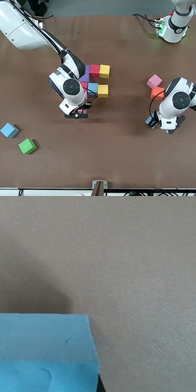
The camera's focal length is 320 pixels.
The distance between the lens and the spot at (96, 268) is nineteen centimetres.
From where the picture was taken, the spot at (50, 281) is about nineteen centimetres away.
Between the spot at (50, 281) and the spot at (171, 298), the distance is seven centimetres.
The spot at (194, 305) has a depth from the camera of twenty-one centimetres.
The depth of the spot at (180, 369) minus the depth of the spot at (84, 232) comes out to three centimetres.
In the real scene, the spot at (180, 369) and the spot at (96, 268) are separated by nine centimetres, point to point.
The estimated depth of the spot at (154, 341) from the camera is twenty-one centimetres.
The spot at (171, 298) sits twenty centimetres from the camera.
